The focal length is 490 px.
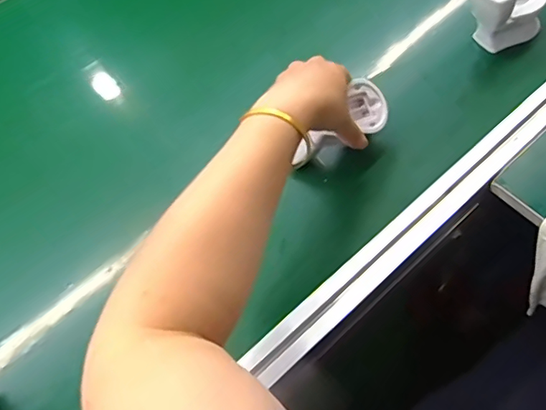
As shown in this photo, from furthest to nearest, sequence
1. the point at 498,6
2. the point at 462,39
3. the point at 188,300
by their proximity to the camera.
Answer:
the point at 462,39, the point at 498,6, the point at 188,300

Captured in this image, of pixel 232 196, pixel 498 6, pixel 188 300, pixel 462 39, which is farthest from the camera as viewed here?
pixel 462 39

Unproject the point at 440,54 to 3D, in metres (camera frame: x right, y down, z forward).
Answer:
(0.219, -0.197, 0.593)

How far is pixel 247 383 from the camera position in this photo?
29.9cm

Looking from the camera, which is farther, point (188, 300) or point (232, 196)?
point (232, 196)

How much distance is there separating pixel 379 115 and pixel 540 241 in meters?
0.215

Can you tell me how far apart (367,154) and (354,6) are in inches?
53.30

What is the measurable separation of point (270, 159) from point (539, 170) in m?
0.314

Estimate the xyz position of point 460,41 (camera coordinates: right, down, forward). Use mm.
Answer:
(244, -214, 586)

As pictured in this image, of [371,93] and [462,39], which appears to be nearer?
[371,93]

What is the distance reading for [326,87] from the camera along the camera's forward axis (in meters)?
0.408

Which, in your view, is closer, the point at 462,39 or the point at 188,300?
the point at 188,300

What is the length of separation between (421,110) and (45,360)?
489mm

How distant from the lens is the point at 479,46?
1.906 ft

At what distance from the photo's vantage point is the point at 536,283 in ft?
1.648

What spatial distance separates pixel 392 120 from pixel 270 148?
0.880 feet

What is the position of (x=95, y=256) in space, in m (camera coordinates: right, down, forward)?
(-0.576, 0.158, 1.809)

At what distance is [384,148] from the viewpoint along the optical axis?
0.588m

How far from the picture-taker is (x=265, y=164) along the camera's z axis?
0.376 meters

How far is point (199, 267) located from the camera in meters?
0.326

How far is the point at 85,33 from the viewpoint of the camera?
1552 millimetres

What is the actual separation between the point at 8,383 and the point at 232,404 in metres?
0.345

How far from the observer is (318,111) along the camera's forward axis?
40.6 centimetres
